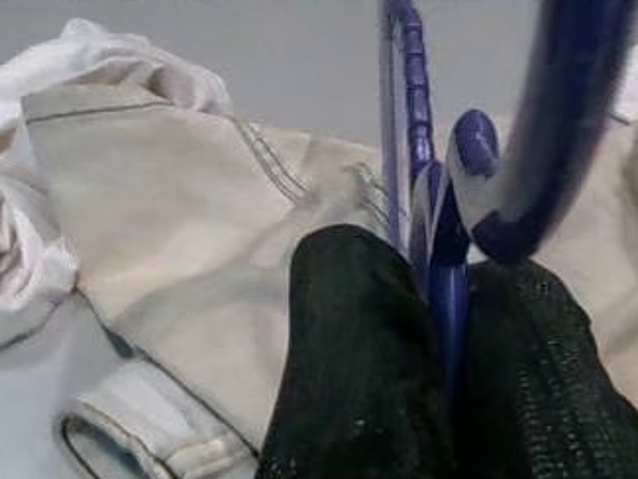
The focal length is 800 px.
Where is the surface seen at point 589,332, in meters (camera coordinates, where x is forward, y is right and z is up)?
(0.076, 0.026, -0.009)

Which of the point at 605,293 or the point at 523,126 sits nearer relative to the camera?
the point at 523,126

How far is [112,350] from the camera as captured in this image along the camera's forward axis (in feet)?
1.02

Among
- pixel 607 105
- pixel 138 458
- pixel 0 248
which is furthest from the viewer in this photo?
pixel 0 248

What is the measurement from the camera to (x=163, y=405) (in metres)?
0.23

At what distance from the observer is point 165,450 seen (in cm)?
21.3

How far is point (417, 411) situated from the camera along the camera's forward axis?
0.209 ft

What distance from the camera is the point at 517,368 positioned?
0.227ft

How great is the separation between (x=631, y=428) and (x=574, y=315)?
0.048 ft

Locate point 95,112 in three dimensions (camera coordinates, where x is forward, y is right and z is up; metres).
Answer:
(0.356, -0.097, 0.055)

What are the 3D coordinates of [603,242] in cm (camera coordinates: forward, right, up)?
(26.9, 9.8, -0.1)

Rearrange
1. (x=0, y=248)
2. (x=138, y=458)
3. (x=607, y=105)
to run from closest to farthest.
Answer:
1. (x=607, y=105)
2. (x=138, y=458)
3. (x=0, y=248)

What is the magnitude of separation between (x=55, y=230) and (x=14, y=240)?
19mm

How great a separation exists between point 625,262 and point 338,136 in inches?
8.96

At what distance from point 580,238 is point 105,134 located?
0.682ft

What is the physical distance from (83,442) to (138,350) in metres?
0.03

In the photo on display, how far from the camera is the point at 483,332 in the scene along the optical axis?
7.6 cm

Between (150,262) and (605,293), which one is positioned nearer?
(605,293)

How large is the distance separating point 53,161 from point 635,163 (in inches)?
9.40

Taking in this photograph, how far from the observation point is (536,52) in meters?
0.05

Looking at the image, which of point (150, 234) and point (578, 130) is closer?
point (578, 130)

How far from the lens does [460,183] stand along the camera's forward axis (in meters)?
0.07

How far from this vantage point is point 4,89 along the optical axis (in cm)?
41.4
